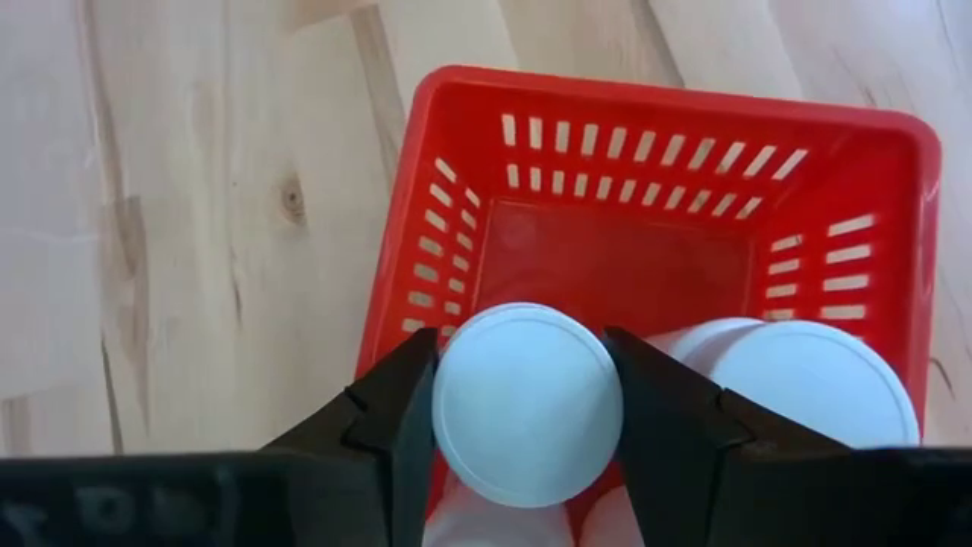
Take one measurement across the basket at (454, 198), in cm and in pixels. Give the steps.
Actual size ≈ 11.3 cm
Edge pixels: (387, 219), (933, 267)
Size in pixels = √((933 − 387)² + (267 − 219)²) = 548 px
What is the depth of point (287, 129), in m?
0.184
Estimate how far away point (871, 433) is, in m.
0.079
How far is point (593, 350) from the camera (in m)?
0.089
